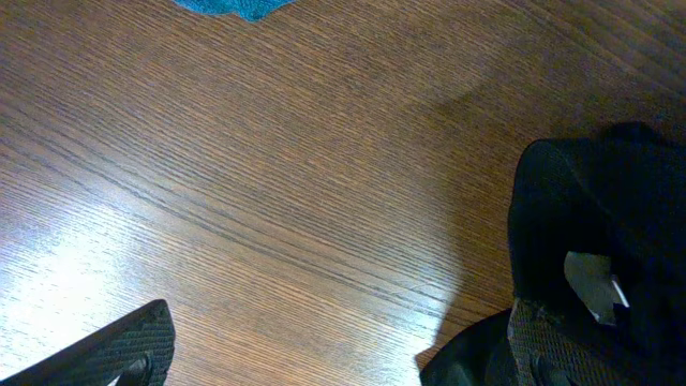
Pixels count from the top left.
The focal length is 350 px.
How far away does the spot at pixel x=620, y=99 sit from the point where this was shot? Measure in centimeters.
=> The depth is 16.8 centimeters.
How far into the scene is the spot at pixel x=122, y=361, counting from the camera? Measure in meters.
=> Estimated at 0.074 meters.
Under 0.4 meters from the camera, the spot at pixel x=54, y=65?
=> yep
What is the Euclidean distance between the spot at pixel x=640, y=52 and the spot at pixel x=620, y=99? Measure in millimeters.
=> 22 millimeters or so.
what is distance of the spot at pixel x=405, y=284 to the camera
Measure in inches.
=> I'd say 8.0 inches.
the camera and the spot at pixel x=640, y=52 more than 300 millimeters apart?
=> nope
